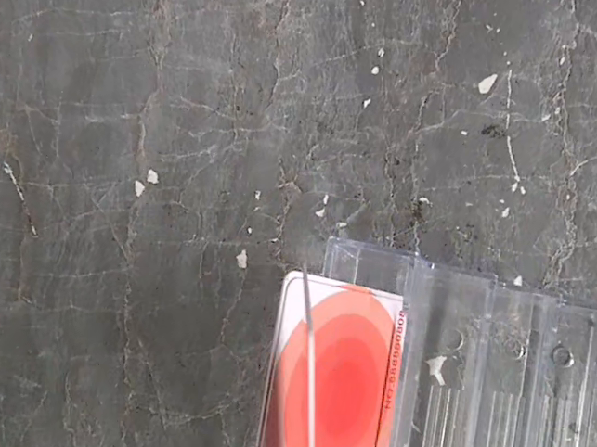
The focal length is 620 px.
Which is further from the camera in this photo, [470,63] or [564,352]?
[470,63]

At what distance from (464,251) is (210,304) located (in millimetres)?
107

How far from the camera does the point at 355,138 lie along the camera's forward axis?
0.263 metres

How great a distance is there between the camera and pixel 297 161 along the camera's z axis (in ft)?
0.867

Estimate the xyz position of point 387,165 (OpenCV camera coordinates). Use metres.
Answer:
(0.038, -0.022, 0.260)

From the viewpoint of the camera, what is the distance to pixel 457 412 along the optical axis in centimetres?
24.3

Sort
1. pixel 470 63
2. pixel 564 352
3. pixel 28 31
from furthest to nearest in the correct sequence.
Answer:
pixel 28 31, pixel 470 63, pixel 564 352

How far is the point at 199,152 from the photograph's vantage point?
270 mm

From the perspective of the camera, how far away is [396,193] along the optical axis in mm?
258

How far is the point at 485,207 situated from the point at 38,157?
193mm

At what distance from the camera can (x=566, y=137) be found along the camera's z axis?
25.3 centimetres

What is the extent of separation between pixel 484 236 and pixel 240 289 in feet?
0.336

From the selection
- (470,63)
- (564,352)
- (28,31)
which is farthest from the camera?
(28,31)

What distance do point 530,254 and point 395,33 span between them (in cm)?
10.3

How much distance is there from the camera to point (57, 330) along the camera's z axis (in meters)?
0.267

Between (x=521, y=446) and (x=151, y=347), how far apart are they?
15.5 centimetres

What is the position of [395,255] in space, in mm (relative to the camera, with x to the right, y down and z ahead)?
(40, 13, 254)

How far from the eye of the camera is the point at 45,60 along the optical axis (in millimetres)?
284

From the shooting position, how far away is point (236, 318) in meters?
0.259

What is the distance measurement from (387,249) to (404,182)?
2.7cm

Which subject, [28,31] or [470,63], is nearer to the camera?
[470,63]

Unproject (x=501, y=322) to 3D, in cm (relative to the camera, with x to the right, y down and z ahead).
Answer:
(8.2, 3.7, 24.6)

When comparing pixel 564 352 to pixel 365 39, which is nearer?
pixel 564 352
